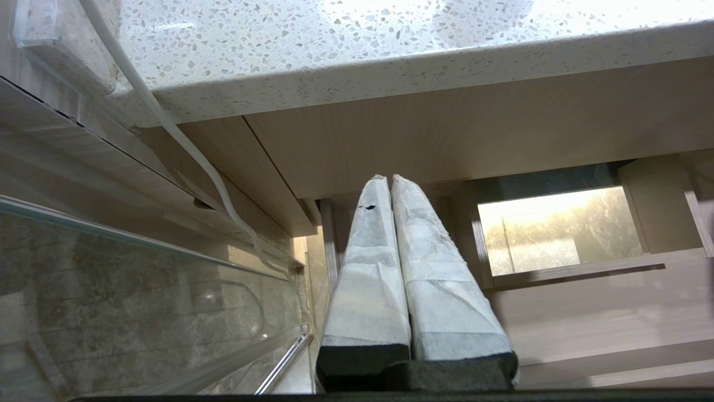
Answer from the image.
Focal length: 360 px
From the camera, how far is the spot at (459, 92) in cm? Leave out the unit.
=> 29.4
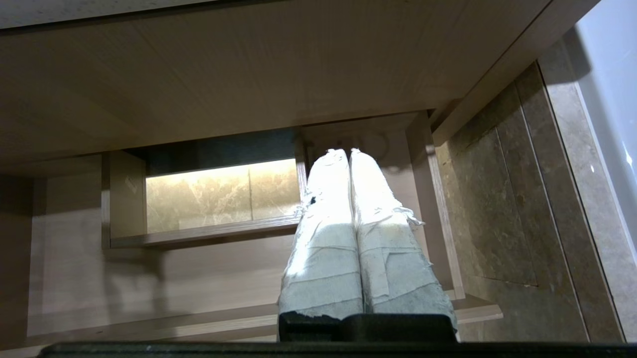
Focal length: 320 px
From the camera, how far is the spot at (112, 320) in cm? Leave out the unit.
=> 72.2
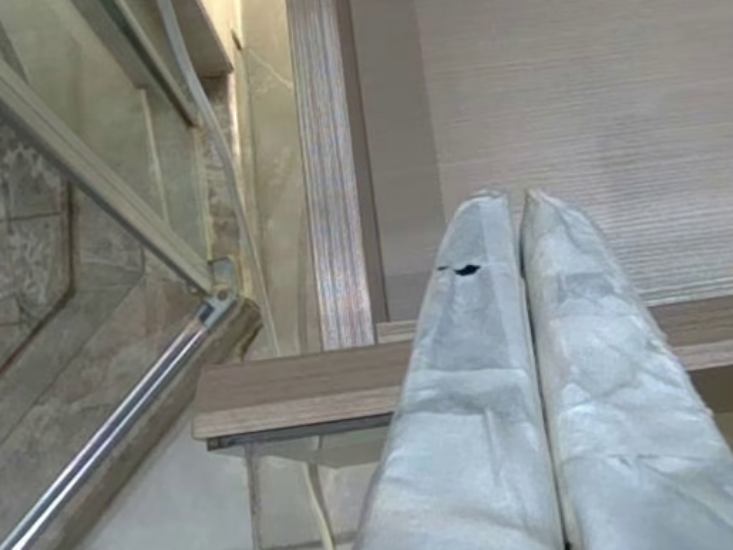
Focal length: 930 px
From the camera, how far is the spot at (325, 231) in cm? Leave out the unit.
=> 30.0
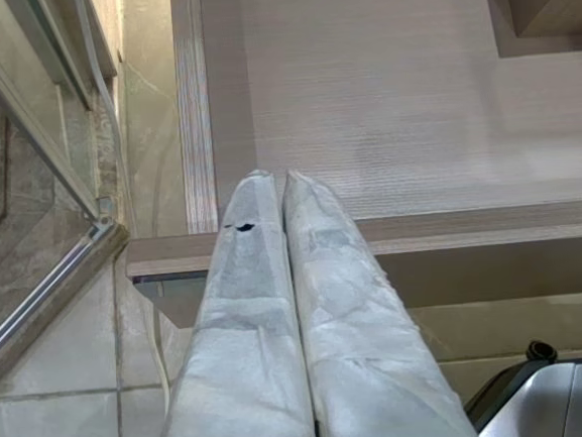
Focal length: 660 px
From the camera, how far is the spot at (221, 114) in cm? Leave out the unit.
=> 49.9
